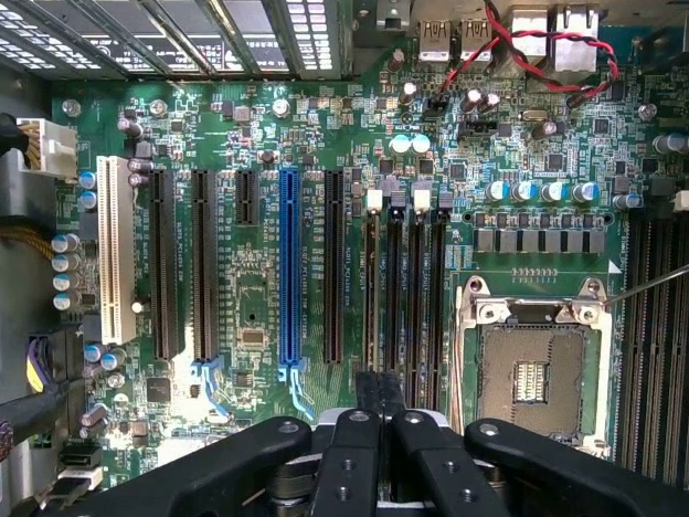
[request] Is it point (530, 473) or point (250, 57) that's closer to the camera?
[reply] point (530, 473)
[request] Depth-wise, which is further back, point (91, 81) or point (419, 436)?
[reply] point (91, 81)
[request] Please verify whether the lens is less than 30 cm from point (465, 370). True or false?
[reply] true
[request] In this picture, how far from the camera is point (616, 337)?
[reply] 20.8 cm
